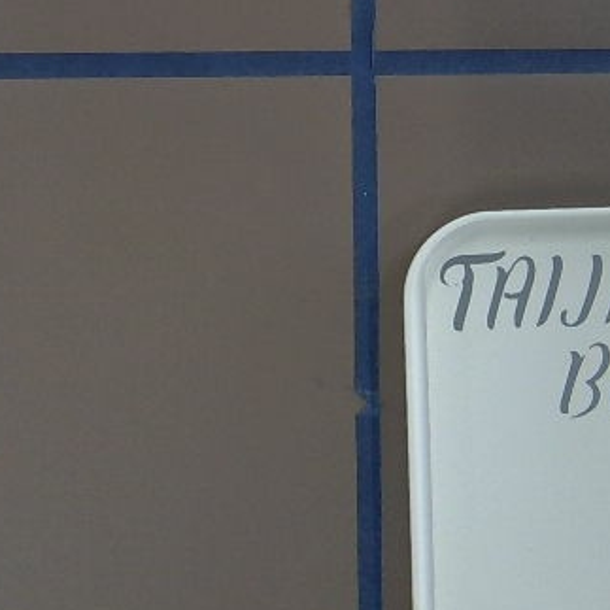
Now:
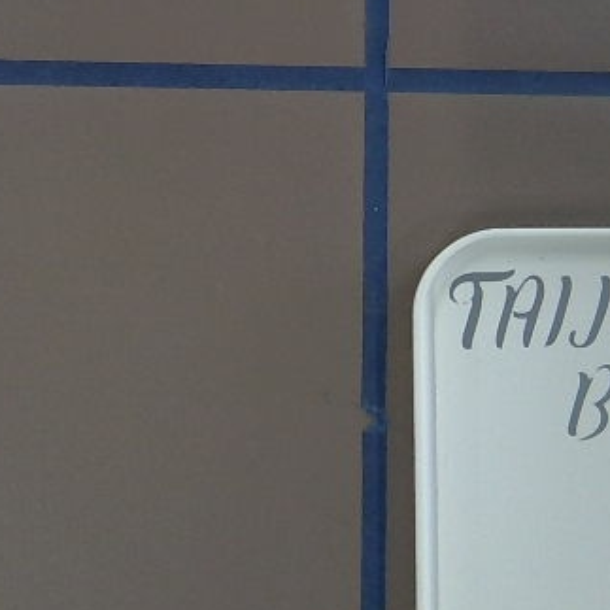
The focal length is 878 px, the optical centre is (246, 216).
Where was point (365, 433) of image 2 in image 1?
[358, 416]
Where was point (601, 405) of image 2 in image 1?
[593, 382]
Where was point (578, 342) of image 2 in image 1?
[570, 321]
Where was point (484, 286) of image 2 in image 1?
[474, 268]
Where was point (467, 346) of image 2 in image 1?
[458, 328]
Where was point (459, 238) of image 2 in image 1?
[449, 222]
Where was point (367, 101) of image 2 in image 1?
[354, 84]
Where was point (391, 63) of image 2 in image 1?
[378, 45]
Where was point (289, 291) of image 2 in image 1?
[280, 279]
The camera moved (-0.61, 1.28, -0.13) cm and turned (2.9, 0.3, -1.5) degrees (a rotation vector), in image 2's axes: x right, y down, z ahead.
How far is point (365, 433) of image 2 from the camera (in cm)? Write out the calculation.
In image 1: (358, 416)
Lens distortion: small
Corrected for the turn = (358, 416) rotated by (-2.9, -0.3, 1.5) degrees = (349, 466)
Shift in y = 466 − 433 = 33 px
Pixels from centre = 466 − 216 = 250 px
Depth = (focal length × move down − pixels from centre × move ahead) ÷ shift = (878 × 1.28 − 250 × (-0.13)) ÷ 33 = (1123.84 − (-32.5)) ÷ 33 = 1156.34 ÷ 33 = 35.0 cm
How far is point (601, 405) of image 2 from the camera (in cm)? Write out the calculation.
In image 1: (593, 382)
Lens distortion: small
Corrected for the turn = (593, 382) rotated by (-2.9, -0.3, 1.5) degrees = (586, 437)
Shift in y = 437 − 405 = 32 px
Pixels from centre = 437 − 216 = 221 px
Depth = (focal length × move down − pixels from centre × move ahead) ÷ shift = (878 × 1.28 − 221 × (-0.13)) ÷ 32 = (1123.84 − (-28.73)) ÷ 32 = 1152.57 ÷ 32 = 36.0 cm
